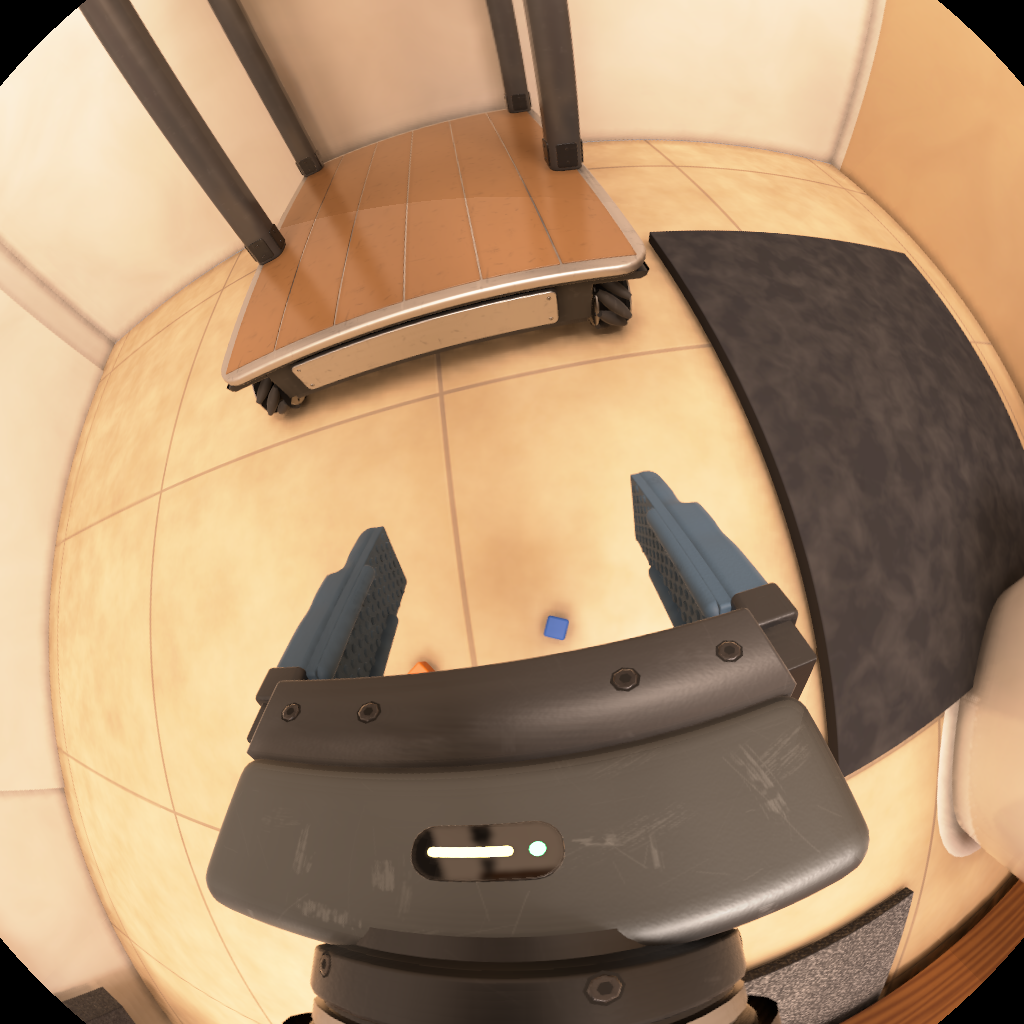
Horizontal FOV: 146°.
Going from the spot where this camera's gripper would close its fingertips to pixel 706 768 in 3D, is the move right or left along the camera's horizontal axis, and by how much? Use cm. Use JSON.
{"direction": "right", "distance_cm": 2.5}

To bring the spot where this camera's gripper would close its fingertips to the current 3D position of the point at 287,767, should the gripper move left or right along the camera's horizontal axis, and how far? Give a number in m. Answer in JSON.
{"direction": "left", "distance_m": 0.037}

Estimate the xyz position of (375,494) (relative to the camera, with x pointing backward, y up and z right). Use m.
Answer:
(-0.484, 0.022, -0.171)

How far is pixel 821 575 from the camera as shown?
13.59 inches

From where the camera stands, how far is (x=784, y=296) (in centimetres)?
46.2

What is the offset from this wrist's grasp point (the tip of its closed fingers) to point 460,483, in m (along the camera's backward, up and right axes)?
(-0.317, 0.041, -0.060)

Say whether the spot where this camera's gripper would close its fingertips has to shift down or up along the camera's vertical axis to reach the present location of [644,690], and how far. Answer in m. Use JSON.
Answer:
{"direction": "down", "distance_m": 0.019}

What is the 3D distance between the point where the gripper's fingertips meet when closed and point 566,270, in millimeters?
355

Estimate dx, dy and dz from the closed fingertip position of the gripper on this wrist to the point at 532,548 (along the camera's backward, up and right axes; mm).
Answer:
(-280, -32, 23)

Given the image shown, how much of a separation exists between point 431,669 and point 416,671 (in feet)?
0.058

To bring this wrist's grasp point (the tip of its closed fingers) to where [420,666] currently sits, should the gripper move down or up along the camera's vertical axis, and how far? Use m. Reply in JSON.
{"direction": "down", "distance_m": 0.153}

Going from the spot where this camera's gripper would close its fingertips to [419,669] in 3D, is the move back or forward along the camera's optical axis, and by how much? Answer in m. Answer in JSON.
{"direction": "forward", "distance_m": 0.236}

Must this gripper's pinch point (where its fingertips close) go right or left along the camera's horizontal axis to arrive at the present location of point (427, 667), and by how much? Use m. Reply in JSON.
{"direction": "left", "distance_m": 0.089}

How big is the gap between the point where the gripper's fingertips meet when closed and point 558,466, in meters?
0.316

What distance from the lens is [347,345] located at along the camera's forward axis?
421 millimetres

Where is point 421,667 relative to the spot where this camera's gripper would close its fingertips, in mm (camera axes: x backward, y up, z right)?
(-236, -154, -94)

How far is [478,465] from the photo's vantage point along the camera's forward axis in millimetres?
474

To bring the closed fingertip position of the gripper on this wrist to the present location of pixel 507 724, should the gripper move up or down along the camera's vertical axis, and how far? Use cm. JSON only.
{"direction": "down", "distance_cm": 2.4}
